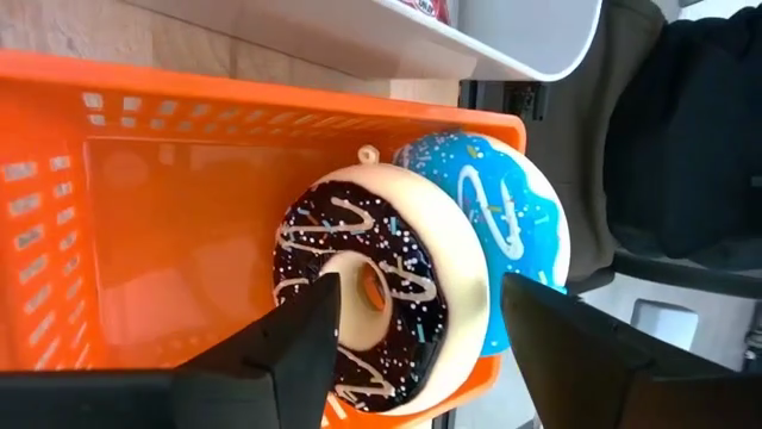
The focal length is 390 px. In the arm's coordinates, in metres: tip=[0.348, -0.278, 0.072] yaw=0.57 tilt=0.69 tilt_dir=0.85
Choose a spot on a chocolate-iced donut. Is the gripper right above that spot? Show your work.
Chocolate-iced donut: at (405, 249)
Going straight down, the gripper lands at: (419, 285)
Error right in the image ≈ -0.005 m
Error up in the image ≈ 0.012 m
Image right, in the arm's axes = (cos(yaw), sin(yaw)) = (cos(0.57), sin(0.57)) = (0.842, 0.540)
Image up, in the arm's axes = (-sin(yaw), cos(yaw)) = (-0.540, 0.842)
Move = error right · image right + error up · image up = -0.005 · (0.842, 0.540) + 0.012 · (-0.540, 0.842) = (-0.011, 0.007) m
Goal = tip + move = (0.348, -0.278) + (-0.011, 0.007) = (0.337, -0.271) m
Length of the move = √((-0.011)² + 0.007²) = 0.013 m
Lined up (within 0.02 m)? 0.013 < 0.02, so yes
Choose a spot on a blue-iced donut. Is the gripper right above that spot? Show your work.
Blue-iced donut: at (512, 215)
Going straight down, the gripper lands at: (419, 285)
Error right in the image ≈ 0.026 m
Error up in the image ≈ 0.019 m
Image right, in the arm's axes = (cos(yaw), sin(yaw)) = (cos(0.57), sin(0.57)) = (0.842, 0.540)
Image up, in the arm's axes = (-sin(yaw), cos(yaw)) = (-0.540, 0.842)
Move = error right · image right + error up · image up = 0.026 · (0.842, 0.540) + 0.019 · (-0.540, 0.842) = (0.012, 0.030) m
Goal = tip + move = (0.348, -0.278) + (0.012, 0.030) = (0.360, -0.248) m
Length of the move = √(0.012² + 0.030²) = 0.032 m
Lined up (within 0.02 m)? 0.032 ≥ 0.02, so no
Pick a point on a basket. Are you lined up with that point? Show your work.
Basket: at (179, 204)
Going straight down, the gripper lands at: (419, 285)
Error right in the image ≈ -0.047 m
Error up in the image ≈ 0.019 m
Image right, in the arm's axes = (cos(yaw), sin(yaw)) = (cos(0.57), sin(0.57)) = (0.842, 0.540)
Image up, in the arm's axes = (-sin(yaw), cos(yaw)) = (-0.540, 0.842)
Move = error right · image right + error up · image up = -0.047 · (0.842, 0.540) + 0.019 · (-0.540, 0.842) = (-0.050, -0.009) m
Goal = tip + move = (0.348, -0.278) + (-0.050, -0.009) = (0.298, -0.287) m
Length of the move = √((-0.050)² + (-0.009)²) = 0.051 m
Lined up (within 0.02 m)? 0.051 ≥ 0.02, so no
